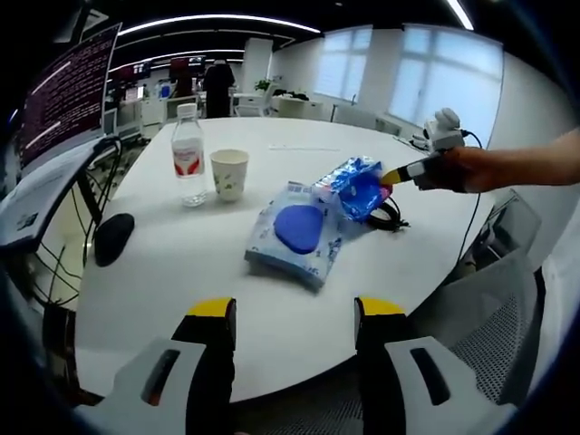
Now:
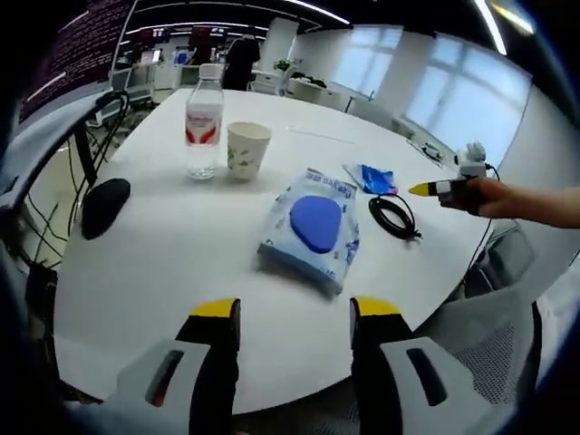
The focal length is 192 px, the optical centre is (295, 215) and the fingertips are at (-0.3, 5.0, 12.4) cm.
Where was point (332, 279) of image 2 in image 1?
[315, 274]
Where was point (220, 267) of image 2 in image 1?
[215, 276]
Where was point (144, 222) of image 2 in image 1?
[149, 248]
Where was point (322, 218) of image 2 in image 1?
[304, 223]
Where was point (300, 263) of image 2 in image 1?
[284, 263]
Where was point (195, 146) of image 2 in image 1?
[184, 177]
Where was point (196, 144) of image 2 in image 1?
[184, 176]
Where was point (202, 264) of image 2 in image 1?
[199, 275]
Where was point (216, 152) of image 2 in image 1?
[203, 180]
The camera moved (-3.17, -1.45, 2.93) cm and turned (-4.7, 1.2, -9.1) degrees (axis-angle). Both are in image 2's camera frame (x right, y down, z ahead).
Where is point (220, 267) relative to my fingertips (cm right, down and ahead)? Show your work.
In image 1: (215, 276)
Lens distortion: small
Without the rotation = (215, 276) rotated by (4.7, -1.2, 9.1) degrees = (205, 246)
Parallax in y = 246 - 267 = -21 px
Pixels from centre = 246 - 215 = 31 px
Depth = (focal length * move down - pixels from centre * move ahead) / parallax = (192 * (-1.45) - 31 * 2.93) / (-21) = (-278.4 - 90.83) / (-21) = -369.23 / (-21) = 17.6 cm
Right of the camera ≈ -7.4 cm
Down from the camera ≈ 5.2 cm
Offset = (right, down, depth) - fingertips = (-7.4, 5.2, 17.6) - (-0.3, 5.0, 12.4) = (-7.1, 0.2, 5.2) cm
Would closing now pinch that exact spot? no
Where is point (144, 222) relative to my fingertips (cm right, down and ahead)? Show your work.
In image 1: (149, 248)
Lens distortion: significant, but it mostly cancels in the depth
Without the rotation = (149, 248) rotated by (4.7, -1.2, 9.1) degrees = (141, 208)
Parallax in y = 208 - 222 = -14 px
Pixels from centre = 208 - 215 = -7 px
Depth = (focal length * move down - pixels from centre * move ahead) / parallax = (192 * (-1.45) - (-7) * 2.93) / (-14) = (-278.4 - (-20.51)) / (-14) = -257.89 / (-14) = 18.4 cm
Right of the camera ≈ -18.8 cm
Down from the camera ≈ 0.8 cm
Offset = (right, down, depth) - fingertips = (-18.8, 0.8, 18.4) - (-0.3, 5.0, 12.4) = (-18.5, -4.2, 6.0) cm
Would closing now pinch that exact spot? no
